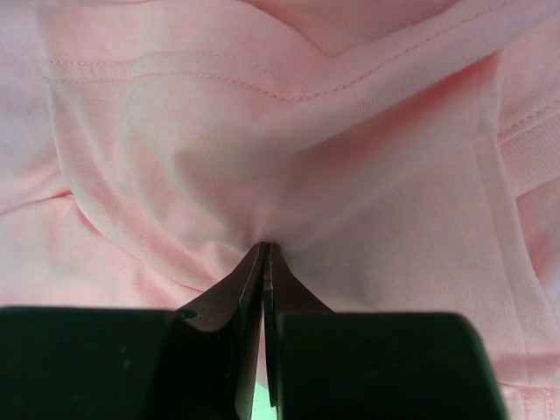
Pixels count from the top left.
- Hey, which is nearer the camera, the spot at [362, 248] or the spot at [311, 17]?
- the spot at [311, 17]
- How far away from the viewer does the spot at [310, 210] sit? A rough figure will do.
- 126 millimeters
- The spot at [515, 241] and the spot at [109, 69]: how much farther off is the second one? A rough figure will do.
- 24 millimeters
